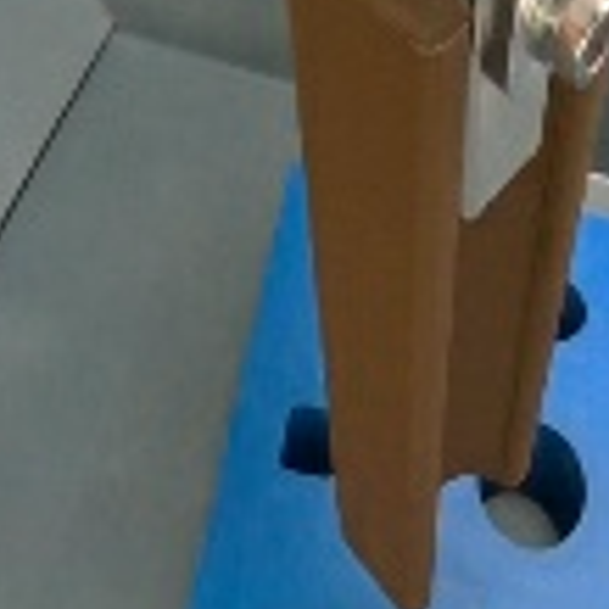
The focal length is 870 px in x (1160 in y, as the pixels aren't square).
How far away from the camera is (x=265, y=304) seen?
384mm

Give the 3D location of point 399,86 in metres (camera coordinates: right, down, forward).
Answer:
(0.013, -0.022, 0.117)

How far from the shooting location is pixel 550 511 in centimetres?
37.9

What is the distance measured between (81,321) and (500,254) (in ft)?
1.006

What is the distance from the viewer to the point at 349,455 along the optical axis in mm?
198

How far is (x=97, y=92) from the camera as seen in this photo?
51.7cm

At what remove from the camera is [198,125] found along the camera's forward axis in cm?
50.2

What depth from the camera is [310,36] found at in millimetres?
127

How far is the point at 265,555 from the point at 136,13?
0.293 metres

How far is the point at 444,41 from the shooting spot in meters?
0.109

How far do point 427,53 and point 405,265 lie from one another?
0.035m

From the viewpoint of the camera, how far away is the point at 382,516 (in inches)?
8.02

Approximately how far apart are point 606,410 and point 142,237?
24.7cm

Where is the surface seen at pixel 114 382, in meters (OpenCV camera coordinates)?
(-0.090, 0.028, 0.429)

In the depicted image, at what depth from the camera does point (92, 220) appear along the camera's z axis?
0.475 metres

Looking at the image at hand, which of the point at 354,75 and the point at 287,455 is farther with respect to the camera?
the point at 287,455

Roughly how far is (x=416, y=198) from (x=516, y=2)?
0.085 ft

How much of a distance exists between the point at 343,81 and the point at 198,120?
38.7 cm

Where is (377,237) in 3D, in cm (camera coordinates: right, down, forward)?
(1.2, -0.8, 14.0)
